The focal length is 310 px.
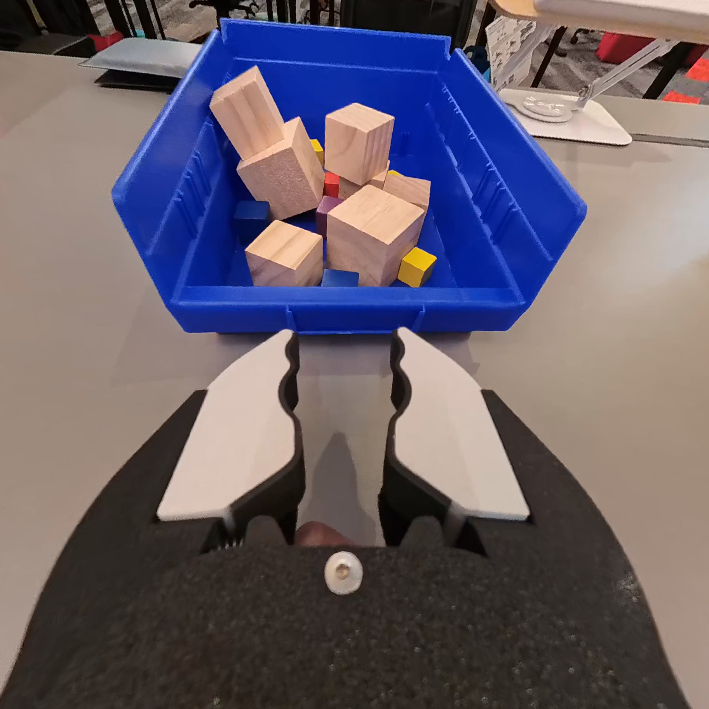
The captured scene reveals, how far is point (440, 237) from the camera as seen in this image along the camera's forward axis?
288mm

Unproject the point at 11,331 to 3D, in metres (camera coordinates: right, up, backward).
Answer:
(-0.227, 0.015, -0.203)

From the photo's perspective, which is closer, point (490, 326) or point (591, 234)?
point (490, 326)

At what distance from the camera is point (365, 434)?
0.186 m

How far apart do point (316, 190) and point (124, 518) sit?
26.5 centimetres

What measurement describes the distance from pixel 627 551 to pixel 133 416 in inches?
10.91

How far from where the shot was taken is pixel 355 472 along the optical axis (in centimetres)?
17.4

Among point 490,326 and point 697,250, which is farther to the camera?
point 697,250

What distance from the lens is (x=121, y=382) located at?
0.623 feet

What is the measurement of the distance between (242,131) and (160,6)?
4.450m

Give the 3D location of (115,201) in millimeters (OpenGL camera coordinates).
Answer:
(-99, 64, -128)

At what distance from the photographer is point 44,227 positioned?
259 mm

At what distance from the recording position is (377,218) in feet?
0.712

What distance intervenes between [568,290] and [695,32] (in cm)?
33.8

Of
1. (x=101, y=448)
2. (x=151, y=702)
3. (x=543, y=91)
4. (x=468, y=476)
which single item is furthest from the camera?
(x=543, y=91)

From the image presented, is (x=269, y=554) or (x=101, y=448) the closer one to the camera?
(x=269, y=554)

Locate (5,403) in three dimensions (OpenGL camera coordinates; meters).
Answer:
(-0.201, -0.028, -0.177)

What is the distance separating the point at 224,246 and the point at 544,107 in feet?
1.738

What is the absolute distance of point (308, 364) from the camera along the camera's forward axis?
209mm

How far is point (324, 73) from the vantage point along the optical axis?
12.16 inches

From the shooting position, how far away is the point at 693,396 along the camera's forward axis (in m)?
0.220

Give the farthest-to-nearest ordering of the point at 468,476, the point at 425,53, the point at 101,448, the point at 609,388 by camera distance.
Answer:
the point at 425,53 > the point at 609,388 > the point at 101,448 > the point at 468,476

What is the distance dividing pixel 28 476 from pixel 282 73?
381 mm
